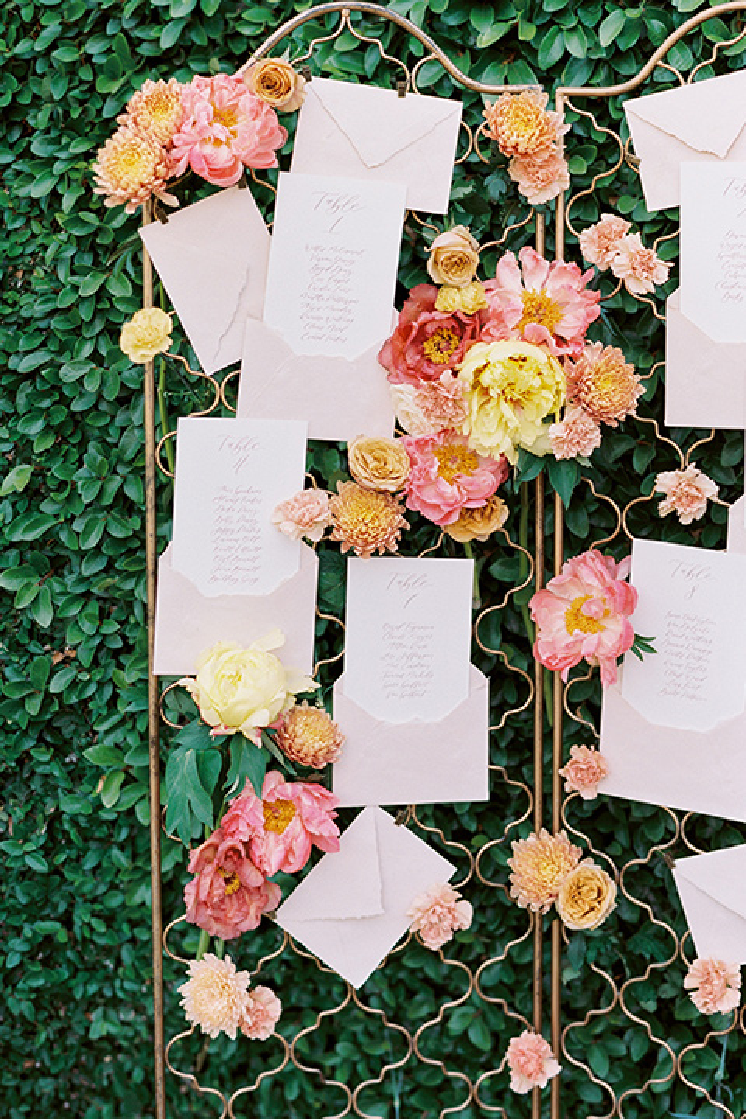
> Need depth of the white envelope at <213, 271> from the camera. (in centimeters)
136 centimeters.
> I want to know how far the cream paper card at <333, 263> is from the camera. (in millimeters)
It's 1357 millimeters away.
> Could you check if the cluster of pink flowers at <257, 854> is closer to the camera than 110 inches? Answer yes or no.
Yes
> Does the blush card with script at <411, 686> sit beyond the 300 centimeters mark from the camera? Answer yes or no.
No
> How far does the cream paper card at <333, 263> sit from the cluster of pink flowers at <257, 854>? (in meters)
My estimate is 0.62 meters.
